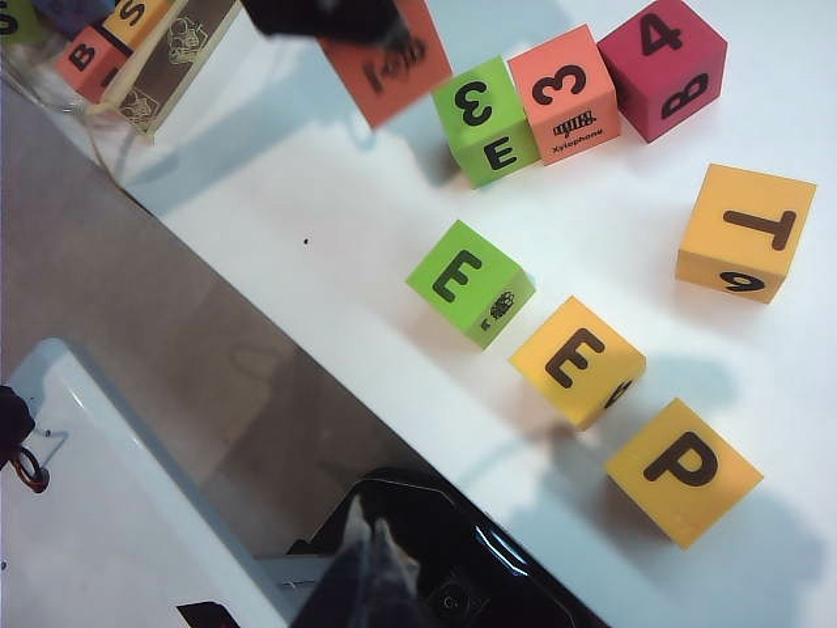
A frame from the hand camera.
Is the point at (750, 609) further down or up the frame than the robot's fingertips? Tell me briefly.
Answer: In the frame, the point at (750, 609) appears further down.
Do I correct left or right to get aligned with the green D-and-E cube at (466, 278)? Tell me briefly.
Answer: Right, no doubt.
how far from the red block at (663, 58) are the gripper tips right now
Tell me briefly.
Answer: Close to 328 mm.
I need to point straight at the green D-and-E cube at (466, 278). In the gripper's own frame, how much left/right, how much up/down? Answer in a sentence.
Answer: The gripper should go 27 mm right and 81 mm down.
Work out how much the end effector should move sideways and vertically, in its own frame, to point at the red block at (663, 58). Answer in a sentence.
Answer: In the tool frame, pointing the fingers straight at the red block at (663, 58) calls for a shift of 135 mm right and 28 mm up.
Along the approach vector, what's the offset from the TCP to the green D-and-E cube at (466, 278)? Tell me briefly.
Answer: Roughly 241 mm ahead of the tips.
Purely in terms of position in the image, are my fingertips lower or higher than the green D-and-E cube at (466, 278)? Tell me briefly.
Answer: In the image, the fingertips appear lower than the green D-and-E cube at (466, 278).
